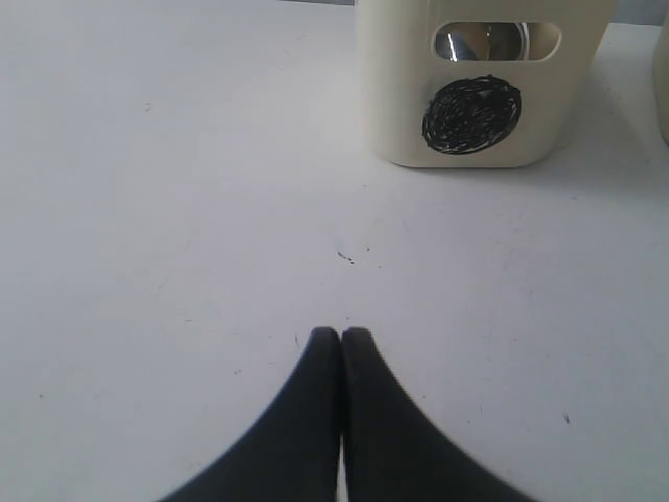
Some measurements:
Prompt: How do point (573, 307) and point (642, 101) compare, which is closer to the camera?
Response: point (573, 307)

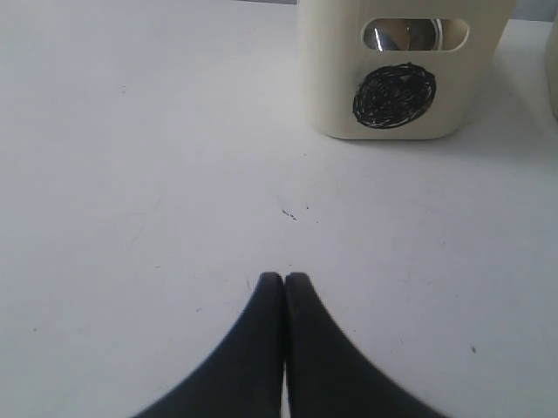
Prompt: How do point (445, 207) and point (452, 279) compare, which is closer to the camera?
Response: point (452, 279)

